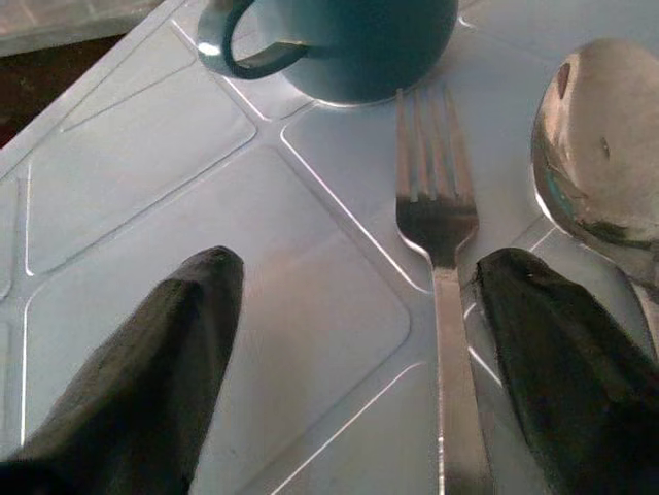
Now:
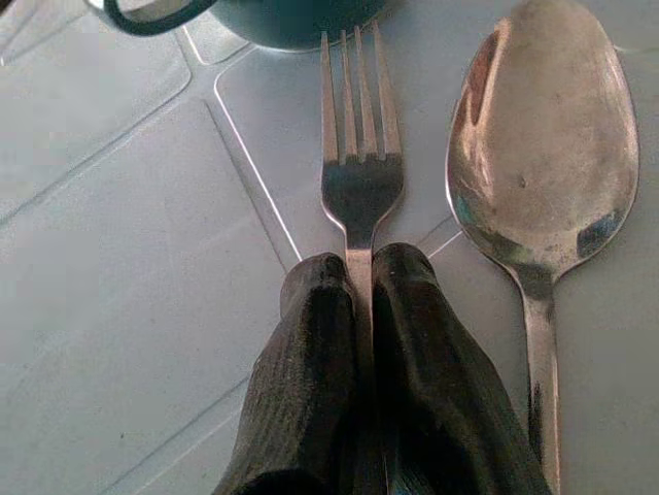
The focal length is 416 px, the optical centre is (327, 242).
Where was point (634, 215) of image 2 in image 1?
out of view
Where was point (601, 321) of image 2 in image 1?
out of view
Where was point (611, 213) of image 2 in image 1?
out of view
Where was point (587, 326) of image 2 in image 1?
out of view
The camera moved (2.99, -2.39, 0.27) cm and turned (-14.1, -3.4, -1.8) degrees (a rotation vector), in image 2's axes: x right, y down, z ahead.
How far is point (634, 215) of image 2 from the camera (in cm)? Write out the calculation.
In image 1: out of view, so can't triangulate
Depth ≈ 10.1 cm
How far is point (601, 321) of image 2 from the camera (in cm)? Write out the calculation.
In image 1: out of view, so can't triangulate
Depth ≈ 9.4 cm
